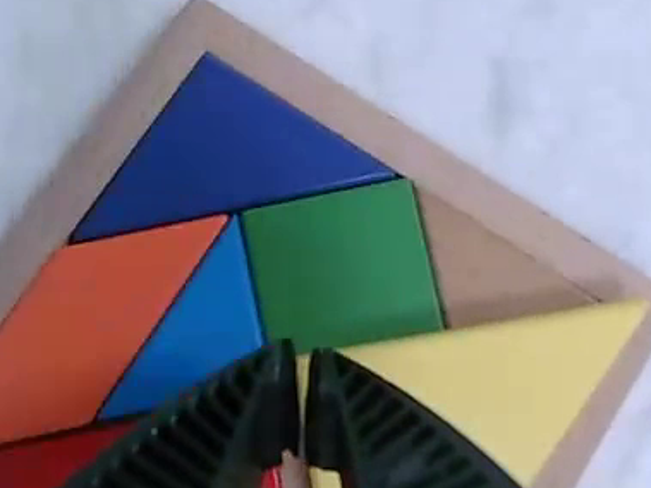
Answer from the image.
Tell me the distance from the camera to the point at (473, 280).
The point at (473, 280) sits about 160 mm away.
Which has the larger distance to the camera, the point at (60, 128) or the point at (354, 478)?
Looks like the point at (60, 128).
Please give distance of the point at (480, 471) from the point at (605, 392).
It's about 72 mm.
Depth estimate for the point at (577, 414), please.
The camera is 157 mm from the point at (577, 414).
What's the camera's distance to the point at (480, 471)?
Looks like 97 mm.
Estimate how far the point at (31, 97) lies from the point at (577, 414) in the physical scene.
It's about 133 mm.
